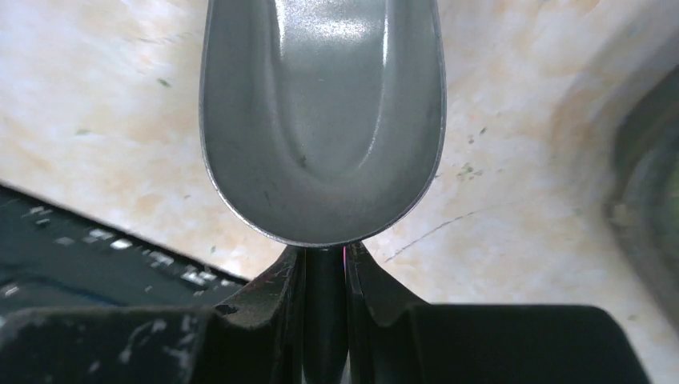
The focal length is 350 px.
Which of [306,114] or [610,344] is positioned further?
[306,114]

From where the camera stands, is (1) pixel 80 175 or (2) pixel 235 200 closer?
(2) pixel 235 200

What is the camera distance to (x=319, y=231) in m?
0.12

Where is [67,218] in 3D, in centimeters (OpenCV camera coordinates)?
(-20.7, 1.9, 26.0)

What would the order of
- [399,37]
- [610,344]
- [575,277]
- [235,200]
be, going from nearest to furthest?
[610,344] → [235,200] → [399,37] → [575,277]

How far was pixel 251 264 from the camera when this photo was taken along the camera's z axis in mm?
272

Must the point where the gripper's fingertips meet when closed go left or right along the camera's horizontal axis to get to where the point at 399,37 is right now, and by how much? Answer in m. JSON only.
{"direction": "right", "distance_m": 0.028}

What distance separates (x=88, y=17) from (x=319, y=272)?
0.22 metres

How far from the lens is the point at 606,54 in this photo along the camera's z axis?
21.5 centimetres

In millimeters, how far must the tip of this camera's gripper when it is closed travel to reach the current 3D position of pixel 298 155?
39

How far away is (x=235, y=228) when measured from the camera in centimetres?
26.1

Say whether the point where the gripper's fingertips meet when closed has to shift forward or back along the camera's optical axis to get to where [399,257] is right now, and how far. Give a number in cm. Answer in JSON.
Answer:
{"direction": "forward", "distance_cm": 11.9}

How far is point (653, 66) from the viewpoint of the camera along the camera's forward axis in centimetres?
21.7

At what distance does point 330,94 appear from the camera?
0.14 metres

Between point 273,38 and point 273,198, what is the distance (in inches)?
2.61

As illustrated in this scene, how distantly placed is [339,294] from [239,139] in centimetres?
6.6

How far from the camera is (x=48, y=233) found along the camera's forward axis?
0.862 feet

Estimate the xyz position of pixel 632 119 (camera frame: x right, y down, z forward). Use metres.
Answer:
(0.191, -0.049, 0.224)

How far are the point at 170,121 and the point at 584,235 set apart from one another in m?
0.31

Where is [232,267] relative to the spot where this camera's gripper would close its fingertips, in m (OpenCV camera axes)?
(-0.081, 0.037, 0.124)

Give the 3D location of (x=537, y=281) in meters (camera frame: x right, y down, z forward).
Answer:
(0.158, 0.069, 0.274)

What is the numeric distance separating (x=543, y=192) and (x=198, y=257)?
264 millimetres

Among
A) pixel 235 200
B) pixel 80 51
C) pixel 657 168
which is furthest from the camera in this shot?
pixel 80 51

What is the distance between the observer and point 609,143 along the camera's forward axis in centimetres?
23.5

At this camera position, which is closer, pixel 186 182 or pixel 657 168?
pixel 657 168

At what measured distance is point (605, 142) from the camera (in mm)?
235

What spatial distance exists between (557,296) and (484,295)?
0.199 feet
